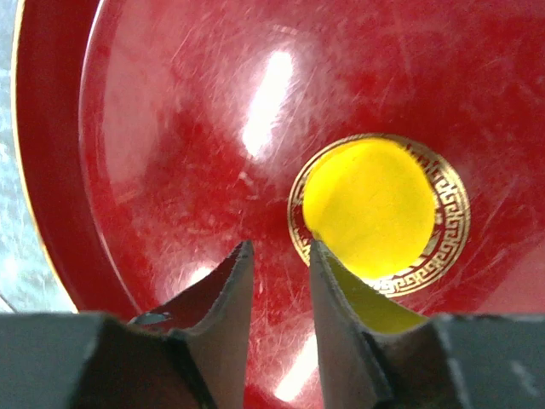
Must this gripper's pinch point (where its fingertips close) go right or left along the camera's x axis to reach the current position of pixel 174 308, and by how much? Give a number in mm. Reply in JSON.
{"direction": "left", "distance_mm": 26}

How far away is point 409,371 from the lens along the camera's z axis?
0.044 meters

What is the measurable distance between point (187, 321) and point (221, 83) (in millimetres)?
103

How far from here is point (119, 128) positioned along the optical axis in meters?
0.171

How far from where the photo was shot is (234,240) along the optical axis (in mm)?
172

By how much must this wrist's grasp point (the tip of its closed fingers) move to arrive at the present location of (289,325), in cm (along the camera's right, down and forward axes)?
(0.5, 4.2, 3.1)

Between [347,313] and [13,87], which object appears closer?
[347,313]

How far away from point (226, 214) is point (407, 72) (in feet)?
0.310

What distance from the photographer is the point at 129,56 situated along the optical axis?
0.510ft

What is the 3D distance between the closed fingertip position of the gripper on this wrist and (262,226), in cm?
1.9

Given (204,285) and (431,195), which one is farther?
(431,195)

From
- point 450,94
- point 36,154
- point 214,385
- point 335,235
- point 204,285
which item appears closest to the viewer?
point 214,385

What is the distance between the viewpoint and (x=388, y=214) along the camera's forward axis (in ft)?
0.450

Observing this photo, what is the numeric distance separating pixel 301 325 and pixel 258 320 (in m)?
0.022

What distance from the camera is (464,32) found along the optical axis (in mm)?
115

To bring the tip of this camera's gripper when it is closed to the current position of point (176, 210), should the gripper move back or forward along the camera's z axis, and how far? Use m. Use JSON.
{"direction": "forward", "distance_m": 0.027}

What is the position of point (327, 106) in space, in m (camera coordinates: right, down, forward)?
(0.021, -0.037, 0.137)

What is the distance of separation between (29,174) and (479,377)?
0.193 m

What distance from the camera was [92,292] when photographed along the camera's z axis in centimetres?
19.3

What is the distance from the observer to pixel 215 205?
6.64 inches

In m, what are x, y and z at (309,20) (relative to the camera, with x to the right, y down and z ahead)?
(0.013, -0.065, 0.128)

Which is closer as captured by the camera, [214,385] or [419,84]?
[214,385]

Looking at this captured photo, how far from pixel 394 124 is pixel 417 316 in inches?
3.06

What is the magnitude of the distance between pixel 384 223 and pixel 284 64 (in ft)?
0.232

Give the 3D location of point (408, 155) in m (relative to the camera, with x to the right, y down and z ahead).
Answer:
(0.049, -0.017, 0.130)

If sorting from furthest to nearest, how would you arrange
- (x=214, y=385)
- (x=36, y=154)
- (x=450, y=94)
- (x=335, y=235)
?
(x=36, y=154)
(x=335, y=235)
(x=450, y=94)
(x=214, y=385)

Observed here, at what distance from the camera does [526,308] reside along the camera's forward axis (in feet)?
0.461
